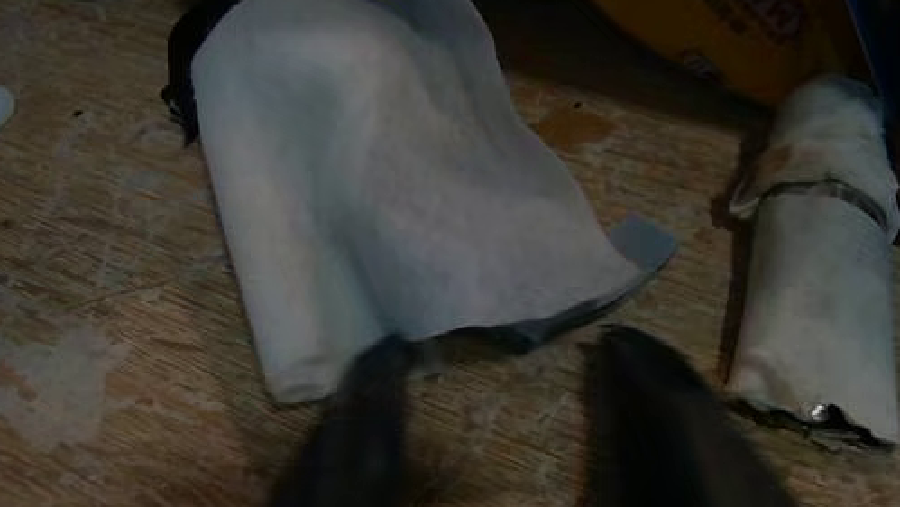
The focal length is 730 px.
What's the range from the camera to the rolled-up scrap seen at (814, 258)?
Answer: 5 inches
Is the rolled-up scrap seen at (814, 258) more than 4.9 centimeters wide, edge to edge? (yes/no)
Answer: no
